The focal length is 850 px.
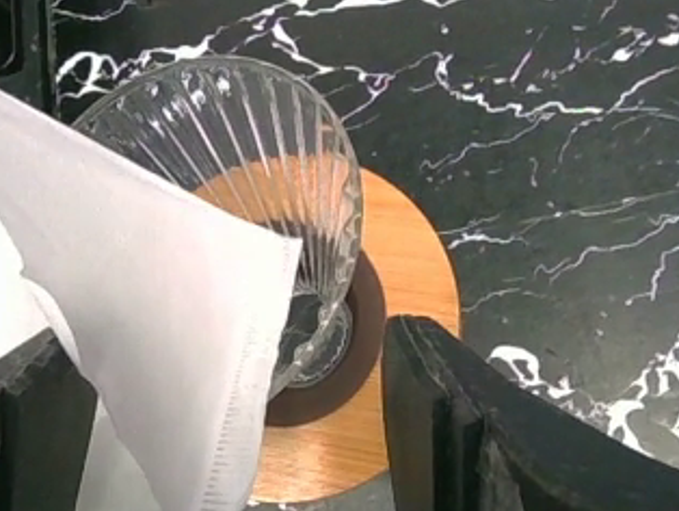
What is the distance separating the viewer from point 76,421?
0.13m

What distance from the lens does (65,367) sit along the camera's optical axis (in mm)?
123

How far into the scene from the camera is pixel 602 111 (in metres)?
0.39

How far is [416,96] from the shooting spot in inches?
16.05

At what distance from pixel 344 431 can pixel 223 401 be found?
0.302ft

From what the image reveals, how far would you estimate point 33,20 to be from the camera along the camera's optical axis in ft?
1.53

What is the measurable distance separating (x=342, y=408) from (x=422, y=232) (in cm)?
5.3

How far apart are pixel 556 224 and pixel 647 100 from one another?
0.227 ft

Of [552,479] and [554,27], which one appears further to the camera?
[554,27]

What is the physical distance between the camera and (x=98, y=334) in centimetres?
14.1

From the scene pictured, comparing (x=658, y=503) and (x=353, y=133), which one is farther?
(x=353, y=133)

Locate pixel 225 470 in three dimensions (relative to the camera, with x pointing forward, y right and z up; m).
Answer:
(0.141, -0.019, -0.036)

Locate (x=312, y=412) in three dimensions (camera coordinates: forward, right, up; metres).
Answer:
(0.234, -0.008, -0.043)

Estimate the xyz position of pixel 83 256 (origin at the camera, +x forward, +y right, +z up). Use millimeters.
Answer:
(147, -45, 0)

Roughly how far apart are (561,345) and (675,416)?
0.05 metres

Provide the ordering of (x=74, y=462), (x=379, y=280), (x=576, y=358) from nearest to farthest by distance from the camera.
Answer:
(x=74, y=462)
(x=379, y=280)
(x=576, y=358)

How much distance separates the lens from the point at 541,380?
365mm

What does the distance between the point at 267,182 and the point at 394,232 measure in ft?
0.13

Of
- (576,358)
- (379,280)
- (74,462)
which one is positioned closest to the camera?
(74,462)

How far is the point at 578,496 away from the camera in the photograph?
0.226 feet

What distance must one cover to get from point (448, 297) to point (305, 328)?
4.1cm

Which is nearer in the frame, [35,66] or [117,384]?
[117,384]

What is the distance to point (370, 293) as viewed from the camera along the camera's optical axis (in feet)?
0.78
